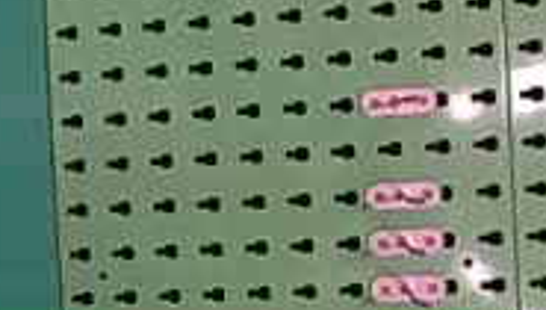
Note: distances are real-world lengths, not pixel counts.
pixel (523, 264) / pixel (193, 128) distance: 14.7 in
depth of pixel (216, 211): 27.1 in
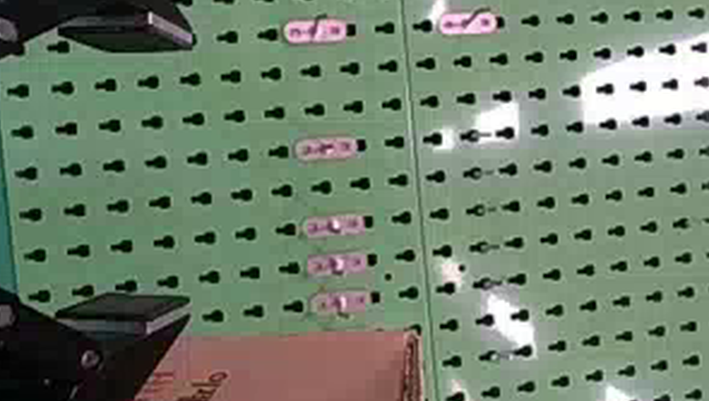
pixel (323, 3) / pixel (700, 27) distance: 20.4 in
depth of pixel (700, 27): 25.9 in
